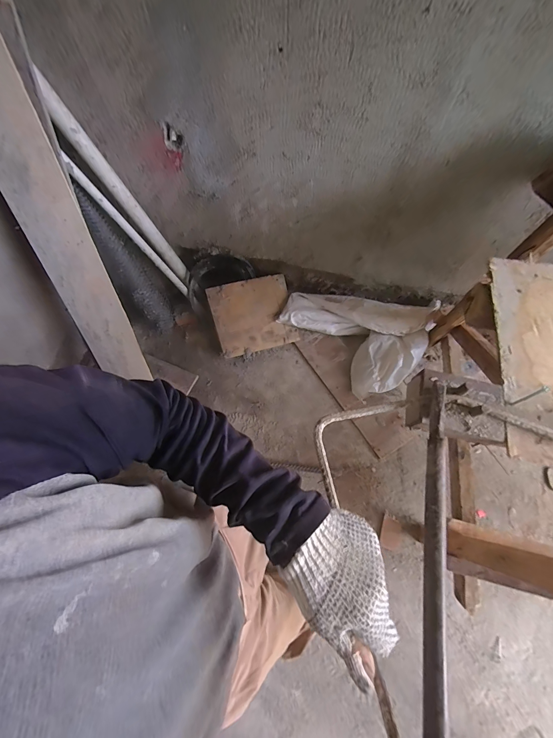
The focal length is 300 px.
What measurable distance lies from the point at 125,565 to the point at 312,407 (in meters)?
1.18

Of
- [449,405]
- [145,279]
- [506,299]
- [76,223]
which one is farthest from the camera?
[145,279]

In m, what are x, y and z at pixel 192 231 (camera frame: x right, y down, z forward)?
(-0.340, -0.560, 1.237)

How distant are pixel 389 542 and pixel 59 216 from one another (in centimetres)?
154.7

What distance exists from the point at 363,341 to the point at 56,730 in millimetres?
1447

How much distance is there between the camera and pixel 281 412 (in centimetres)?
133.7

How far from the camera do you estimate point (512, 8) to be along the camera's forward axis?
0.59 metres

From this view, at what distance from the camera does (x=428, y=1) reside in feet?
1.98

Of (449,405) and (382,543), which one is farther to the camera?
(382,543)

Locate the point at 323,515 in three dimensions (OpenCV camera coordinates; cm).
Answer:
(4.6, 14.2, 29.5)

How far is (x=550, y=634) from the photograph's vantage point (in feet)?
3.46

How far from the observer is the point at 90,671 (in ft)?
0.53

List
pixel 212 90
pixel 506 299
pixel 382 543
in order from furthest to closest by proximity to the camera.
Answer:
pixel 382 543 > pixel 212 90 > pixel 506 299

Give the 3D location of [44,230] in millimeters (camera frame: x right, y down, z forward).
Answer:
(-658, -395, 865)

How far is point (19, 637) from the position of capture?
0.14 meters

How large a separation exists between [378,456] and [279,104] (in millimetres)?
1253

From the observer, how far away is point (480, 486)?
124.5 centimetres

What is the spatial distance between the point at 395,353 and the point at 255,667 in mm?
1201

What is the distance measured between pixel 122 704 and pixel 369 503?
1198 millimetres

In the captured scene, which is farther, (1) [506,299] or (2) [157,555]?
(1) [506,299]

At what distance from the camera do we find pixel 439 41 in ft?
2.13

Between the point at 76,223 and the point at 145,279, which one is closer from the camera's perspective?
the point at 76,223

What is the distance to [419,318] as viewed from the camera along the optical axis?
1311mm
